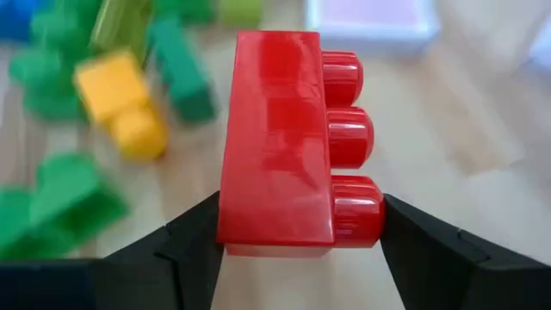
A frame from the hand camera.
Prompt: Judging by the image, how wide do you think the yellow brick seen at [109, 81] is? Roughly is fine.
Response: 3 centimetres

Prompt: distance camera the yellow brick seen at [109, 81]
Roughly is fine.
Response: 15 centimetres

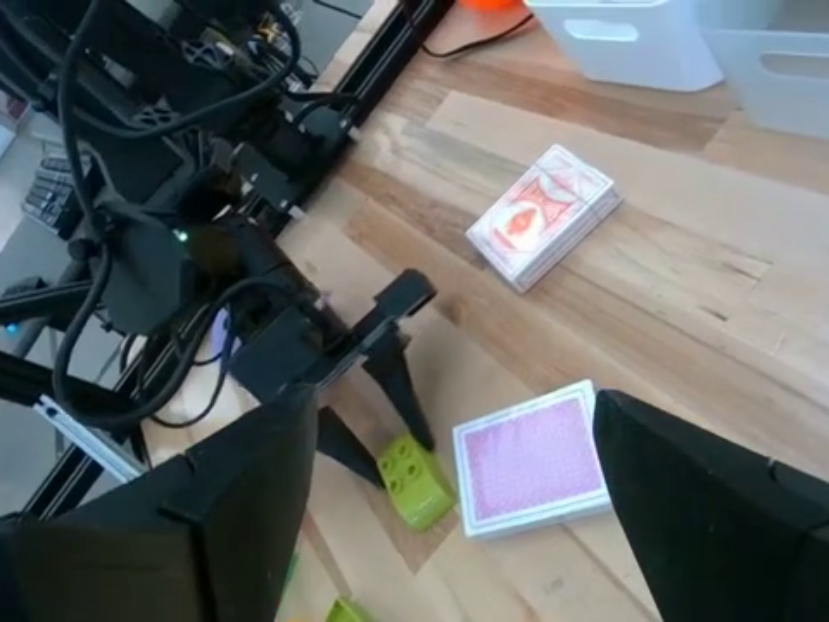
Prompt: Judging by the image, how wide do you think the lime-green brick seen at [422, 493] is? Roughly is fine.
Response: 4 centimetres

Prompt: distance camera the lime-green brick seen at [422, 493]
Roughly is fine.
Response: 35 centimetres

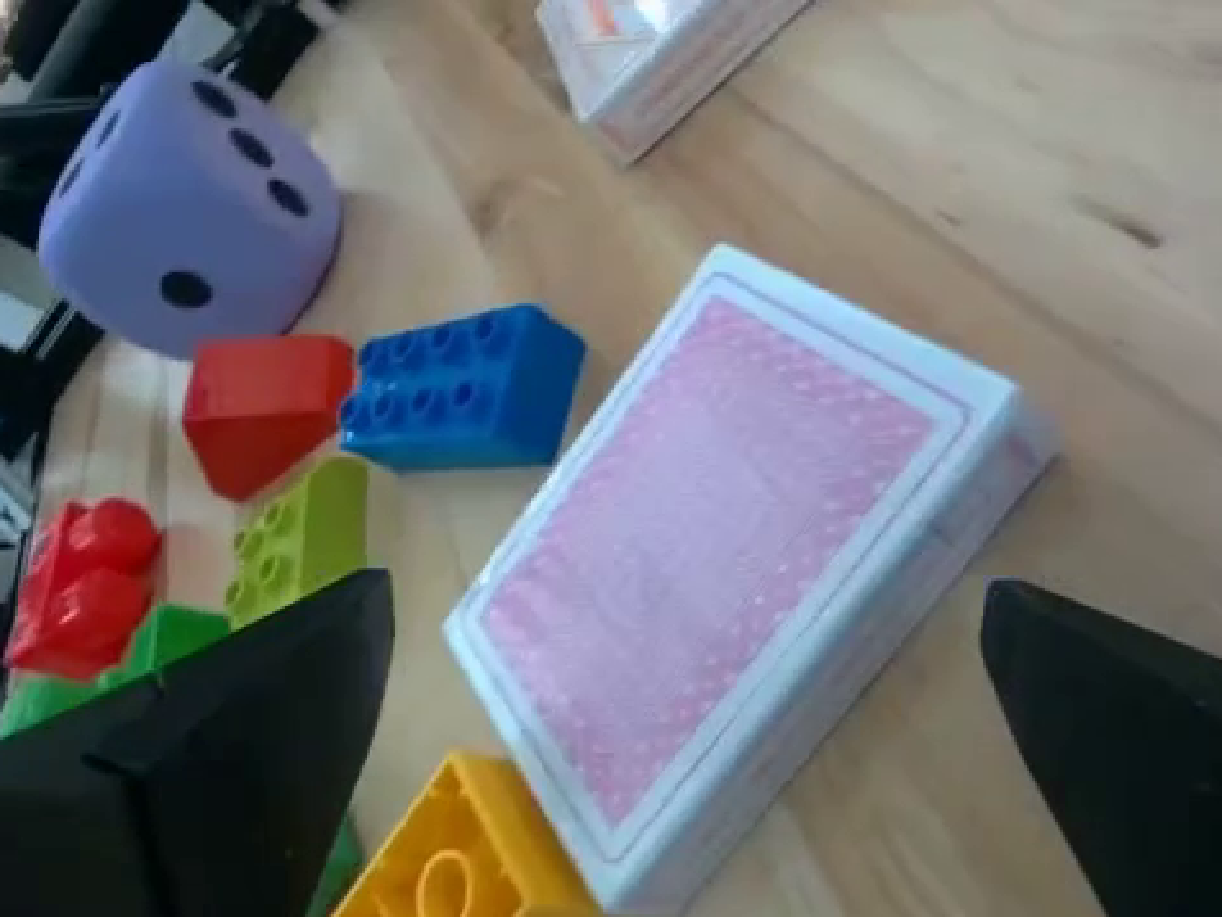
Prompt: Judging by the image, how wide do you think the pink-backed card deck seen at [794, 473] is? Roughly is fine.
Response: 9 centimetres

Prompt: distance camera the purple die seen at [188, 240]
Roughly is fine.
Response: 28 centimetres

